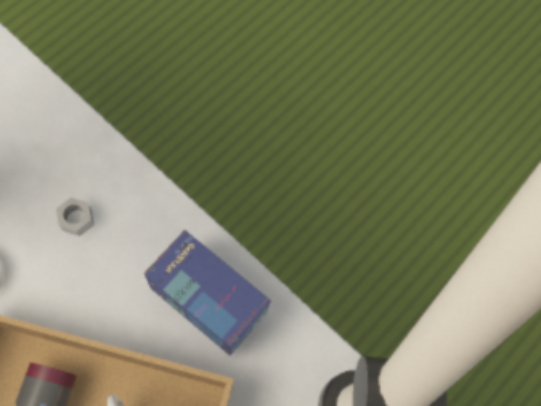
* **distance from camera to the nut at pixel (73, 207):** 77 cm
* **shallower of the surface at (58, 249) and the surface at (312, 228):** The surface at (58, 249)
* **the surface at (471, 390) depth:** 154 cm
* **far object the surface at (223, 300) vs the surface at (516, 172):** The surface at (516, 172)
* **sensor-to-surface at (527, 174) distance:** 178 cm
